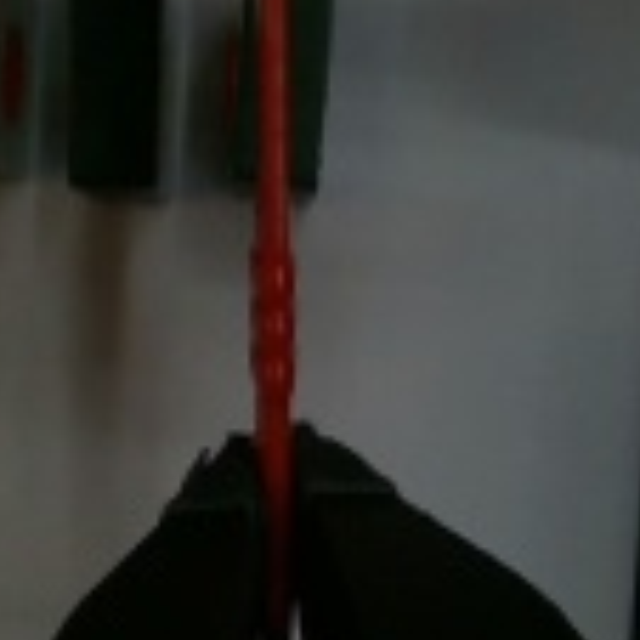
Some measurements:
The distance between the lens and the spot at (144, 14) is 20.7 centimeters.
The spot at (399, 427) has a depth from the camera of 24.8 centimeters.
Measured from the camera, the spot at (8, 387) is 23.8 centimeters away.
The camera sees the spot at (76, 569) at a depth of 24.1 centimeters.
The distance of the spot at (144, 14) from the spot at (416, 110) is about 7.8 centimeters.
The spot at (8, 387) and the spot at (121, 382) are 3.2 centimeters apart.
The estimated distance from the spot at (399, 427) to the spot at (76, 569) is 9.5 centimeters.
